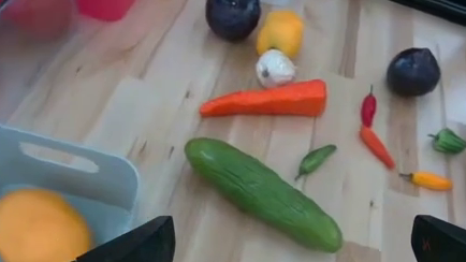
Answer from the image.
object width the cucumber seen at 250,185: 43 millimeters
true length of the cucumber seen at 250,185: 165 millimeters
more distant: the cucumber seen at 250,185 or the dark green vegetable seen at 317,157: the dark green vegetable
